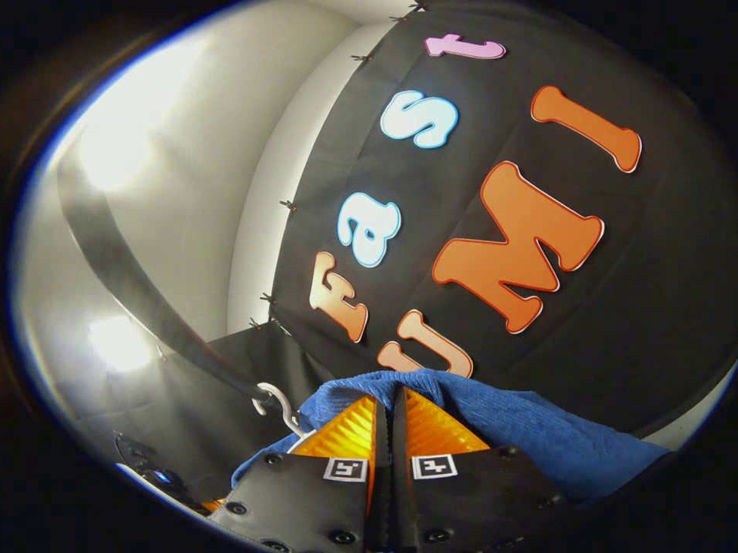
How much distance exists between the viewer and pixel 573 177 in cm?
36.0

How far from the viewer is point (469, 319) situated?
0.63 m

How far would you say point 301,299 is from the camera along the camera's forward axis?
1.00 meters

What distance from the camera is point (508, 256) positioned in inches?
20.26

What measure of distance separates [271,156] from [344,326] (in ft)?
3.45

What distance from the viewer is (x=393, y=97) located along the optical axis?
57.6 cm

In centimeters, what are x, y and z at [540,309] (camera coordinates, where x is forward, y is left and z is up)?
(49.8, -41.9, -8.9)

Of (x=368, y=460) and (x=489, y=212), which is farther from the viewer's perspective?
(x=489, y=212)

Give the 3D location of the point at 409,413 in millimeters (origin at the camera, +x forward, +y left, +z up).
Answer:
(104, -19, -77)

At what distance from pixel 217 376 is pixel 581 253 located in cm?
65.7

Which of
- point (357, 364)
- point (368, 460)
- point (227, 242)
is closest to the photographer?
point (368, 460)

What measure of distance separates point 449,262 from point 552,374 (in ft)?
1.59

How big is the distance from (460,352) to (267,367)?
910 mm

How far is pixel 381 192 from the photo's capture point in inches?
27.50

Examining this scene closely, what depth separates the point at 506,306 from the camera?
552 millimetres

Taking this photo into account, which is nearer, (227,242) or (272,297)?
(272,297)

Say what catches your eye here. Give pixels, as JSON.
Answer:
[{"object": "rail", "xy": [144, 299]}, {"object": "blue sweater", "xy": [521, 430]}]

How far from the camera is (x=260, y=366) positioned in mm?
1061
